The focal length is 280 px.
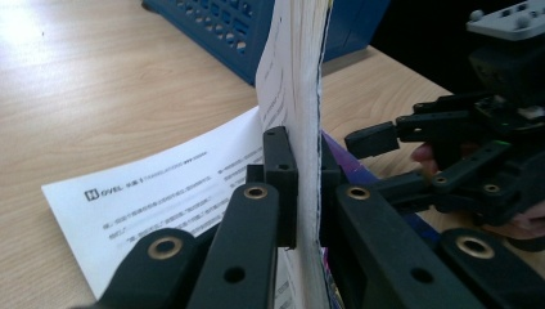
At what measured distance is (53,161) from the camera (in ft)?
0.577

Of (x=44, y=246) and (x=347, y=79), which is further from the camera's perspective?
(x=347, y=79)

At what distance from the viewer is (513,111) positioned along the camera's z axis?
16.5 cm

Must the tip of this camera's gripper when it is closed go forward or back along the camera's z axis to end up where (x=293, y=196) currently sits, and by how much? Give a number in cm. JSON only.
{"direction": "back", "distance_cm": 2.6}

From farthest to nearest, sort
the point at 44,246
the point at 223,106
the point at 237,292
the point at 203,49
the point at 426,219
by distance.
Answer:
the point at 203,49
the point at 223,106
the point at 426,219
the point at 44,246
the point at 237,292

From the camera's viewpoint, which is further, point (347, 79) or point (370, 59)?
point (370, 59)

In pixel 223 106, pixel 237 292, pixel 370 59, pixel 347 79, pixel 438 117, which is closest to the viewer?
pixel 237 292

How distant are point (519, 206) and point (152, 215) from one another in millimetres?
201

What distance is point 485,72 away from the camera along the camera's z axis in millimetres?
164

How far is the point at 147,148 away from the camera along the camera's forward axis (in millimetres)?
201

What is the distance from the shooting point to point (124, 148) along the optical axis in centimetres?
19.6

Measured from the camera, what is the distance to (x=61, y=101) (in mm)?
211

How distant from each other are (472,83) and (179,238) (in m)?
0.597

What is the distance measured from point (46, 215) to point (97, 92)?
0.114m

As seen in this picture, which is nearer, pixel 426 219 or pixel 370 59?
pixel 426 219

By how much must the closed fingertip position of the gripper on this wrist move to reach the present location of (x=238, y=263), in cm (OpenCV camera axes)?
(-1.1, 2.4, -5.7)

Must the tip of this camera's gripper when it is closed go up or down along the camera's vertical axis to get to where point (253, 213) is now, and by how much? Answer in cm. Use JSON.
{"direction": "down", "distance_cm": 1.8}

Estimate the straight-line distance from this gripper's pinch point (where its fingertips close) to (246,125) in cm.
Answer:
12.8

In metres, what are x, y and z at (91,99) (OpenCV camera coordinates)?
(-0.143, -0.044, 0.220)

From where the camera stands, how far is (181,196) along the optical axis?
180 mm

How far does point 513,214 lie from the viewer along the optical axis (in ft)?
0.469

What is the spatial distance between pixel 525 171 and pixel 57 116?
11.40 inches

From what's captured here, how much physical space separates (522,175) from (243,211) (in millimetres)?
148

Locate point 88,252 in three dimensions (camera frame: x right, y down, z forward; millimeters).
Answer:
(-97, 51, 145)

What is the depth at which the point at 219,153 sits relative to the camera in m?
0.207

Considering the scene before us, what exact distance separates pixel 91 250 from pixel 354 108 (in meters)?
0.266

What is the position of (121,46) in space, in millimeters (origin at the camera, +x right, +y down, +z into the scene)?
(-151, -108, 278)
